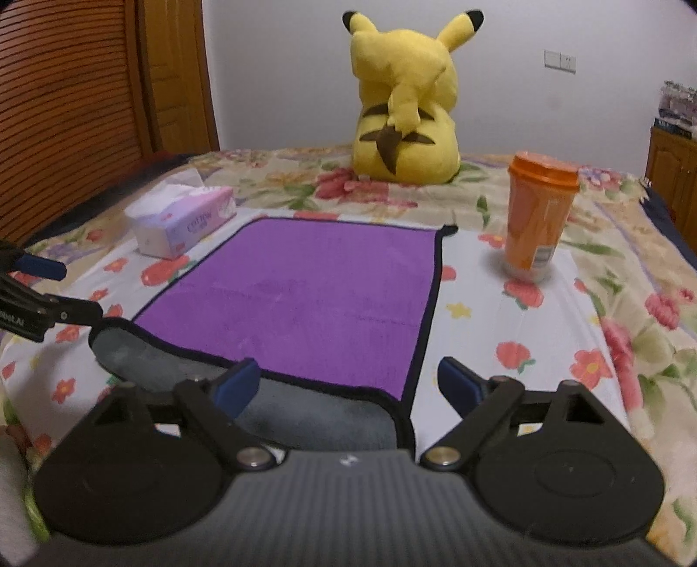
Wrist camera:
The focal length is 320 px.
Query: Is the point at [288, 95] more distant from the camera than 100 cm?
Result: Yes.
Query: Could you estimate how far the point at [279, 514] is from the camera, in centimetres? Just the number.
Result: 4.0
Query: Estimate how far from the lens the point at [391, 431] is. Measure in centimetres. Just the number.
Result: 17.7
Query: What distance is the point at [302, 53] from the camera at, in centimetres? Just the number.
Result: 140.4
